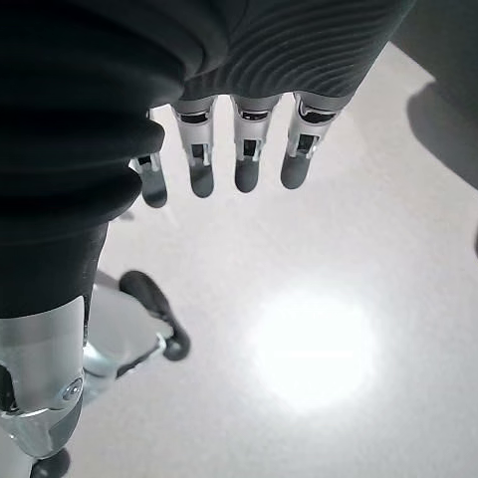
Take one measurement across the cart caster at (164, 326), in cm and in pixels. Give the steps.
Actual size: about 20.2 cm
Edges: (128, 272), (185, 356)
Size in pixels = sqrt((185 - 128)^2 + (356 - 272)^2) = 102 px
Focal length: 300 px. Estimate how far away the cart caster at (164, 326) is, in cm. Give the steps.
Depth = focal length * actual size / size in pixels = 300 * 20.2 / 102 = 59.4 cm
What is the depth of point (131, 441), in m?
0.58
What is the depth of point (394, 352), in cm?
61.3
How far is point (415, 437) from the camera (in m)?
0.59
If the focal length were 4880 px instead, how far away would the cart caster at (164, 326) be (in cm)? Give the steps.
Depth = focal length * actual size / size in pixels = 4880 * 20.2 / 102 = 966.4 cm
